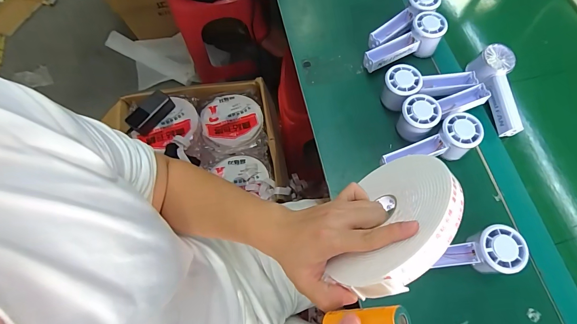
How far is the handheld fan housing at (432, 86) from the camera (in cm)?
51.7
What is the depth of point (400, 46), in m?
0.523
